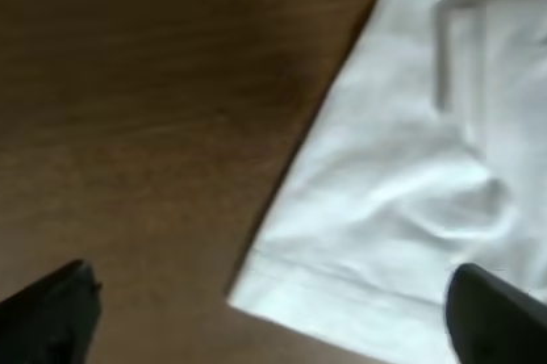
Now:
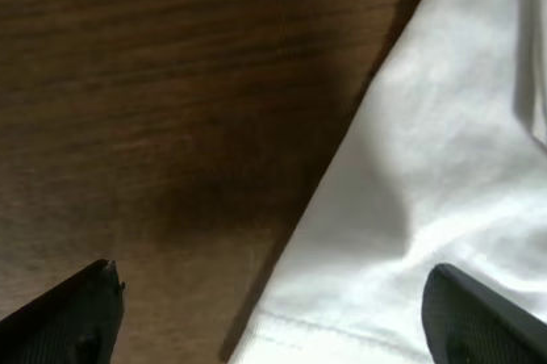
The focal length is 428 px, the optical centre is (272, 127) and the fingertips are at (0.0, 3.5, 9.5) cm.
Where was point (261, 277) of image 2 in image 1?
[255, 222]
